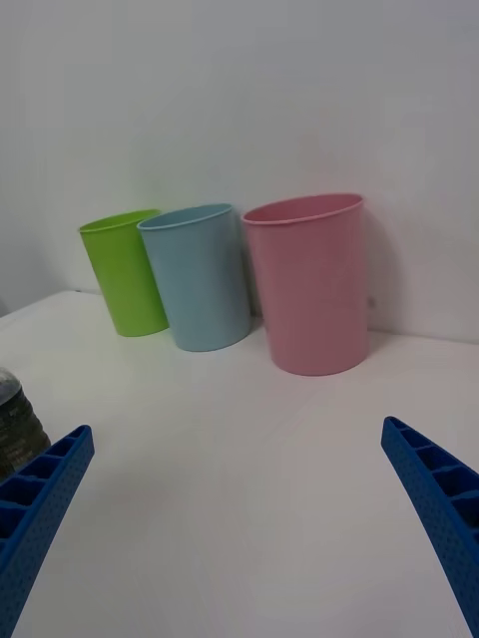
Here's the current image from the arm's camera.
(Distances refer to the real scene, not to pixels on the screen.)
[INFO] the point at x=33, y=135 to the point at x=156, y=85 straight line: 18 in
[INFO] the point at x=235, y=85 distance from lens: 23 in
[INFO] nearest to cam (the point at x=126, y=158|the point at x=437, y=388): The point at x=437, y=388
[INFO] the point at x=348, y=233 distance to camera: 19 in
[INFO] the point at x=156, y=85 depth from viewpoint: 27 in
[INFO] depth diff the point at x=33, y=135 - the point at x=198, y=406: 17 in
